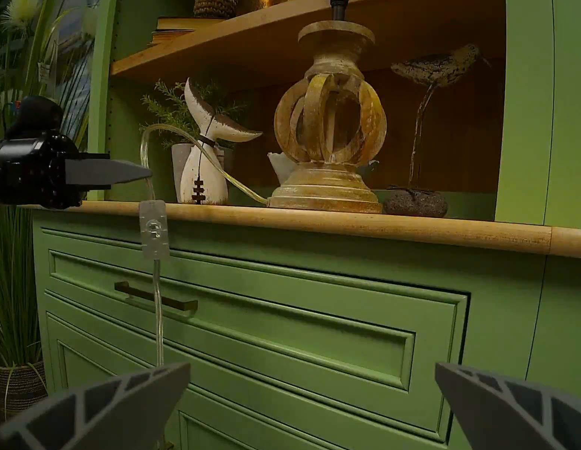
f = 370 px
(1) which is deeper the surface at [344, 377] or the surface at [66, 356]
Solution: the surface at [66, 356]
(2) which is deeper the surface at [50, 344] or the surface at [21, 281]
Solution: the surface at [21, 281]
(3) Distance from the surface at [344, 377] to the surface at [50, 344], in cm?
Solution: 72.0 cm
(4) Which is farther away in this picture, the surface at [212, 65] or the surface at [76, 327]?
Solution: the surface at [212, 65]
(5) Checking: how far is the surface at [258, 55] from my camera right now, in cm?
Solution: 71.5 cm
